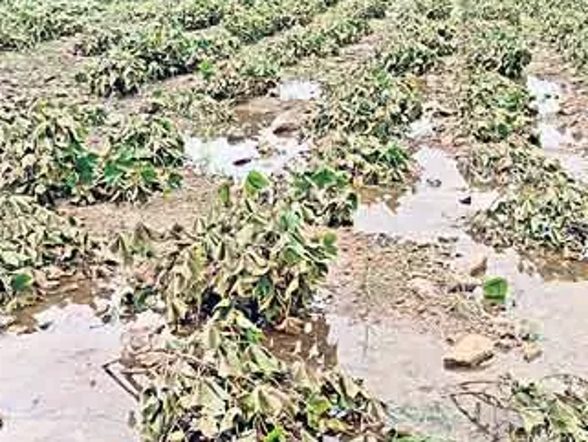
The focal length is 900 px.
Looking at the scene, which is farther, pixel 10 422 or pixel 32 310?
pixel 32 310

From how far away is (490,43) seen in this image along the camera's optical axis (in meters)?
14.0

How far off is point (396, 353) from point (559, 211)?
2214 mm

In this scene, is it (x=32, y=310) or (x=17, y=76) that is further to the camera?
(x=17, y=76)

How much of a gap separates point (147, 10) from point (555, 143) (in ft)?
37.6

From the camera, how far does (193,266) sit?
552cm

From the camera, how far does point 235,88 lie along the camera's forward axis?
11813mm

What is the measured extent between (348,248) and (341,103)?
11.3 ft

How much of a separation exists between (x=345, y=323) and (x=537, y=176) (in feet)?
9.34

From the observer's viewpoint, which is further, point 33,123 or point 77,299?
point 33,123

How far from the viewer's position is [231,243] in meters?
5.45

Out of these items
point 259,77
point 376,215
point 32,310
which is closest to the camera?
point 32,310

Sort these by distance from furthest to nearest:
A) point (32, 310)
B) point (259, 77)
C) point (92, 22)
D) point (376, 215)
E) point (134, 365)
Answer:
point (92, 22) → point (259, 77) → point (376, 215) → point (32, 310) → point (134, 365)

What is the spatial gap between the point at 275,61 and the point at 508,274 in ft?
26.8

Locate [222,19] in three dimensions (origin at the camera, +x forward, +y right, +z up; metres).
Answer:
(17.82, -1.36, 3.90)

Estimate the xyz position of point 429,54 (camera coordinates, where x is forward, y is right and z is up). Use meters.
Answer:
(13.72, 2.08, 2.56)

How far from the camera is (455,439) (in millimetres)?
4288

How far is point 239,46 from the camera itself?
583 inches

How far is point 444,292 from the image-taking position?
233 inches

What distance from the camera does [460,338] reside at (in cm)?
530

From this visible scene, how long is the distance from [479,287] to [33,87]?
27.4ft

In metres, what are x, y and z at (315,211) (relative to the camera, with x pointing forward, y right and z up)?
(7.13, 0.18, 0.07)

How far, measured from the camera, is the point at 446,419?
448cm
